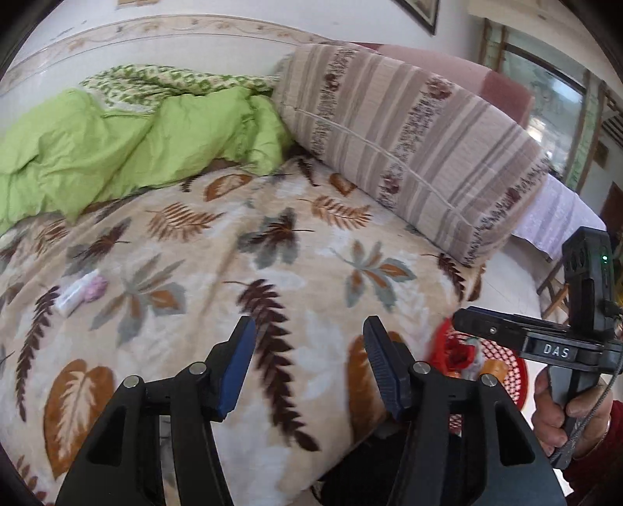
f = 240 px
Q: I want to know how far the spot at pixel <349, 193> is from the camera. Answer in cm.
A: Looks like 62.7cm.
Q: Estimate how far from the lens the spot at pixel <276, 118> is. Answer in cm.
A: The depth is 63.5cm.
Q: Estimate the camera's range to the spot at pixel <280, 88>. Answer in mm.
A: I'd say 607mm.
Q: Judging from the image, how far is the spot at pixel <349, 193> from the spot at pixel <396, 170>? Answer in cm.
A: Looks like 16.3cm.
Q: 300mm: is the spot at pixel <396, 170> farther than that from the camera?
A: Yes
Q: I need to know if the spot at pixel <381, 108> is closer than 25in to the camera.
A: Yes
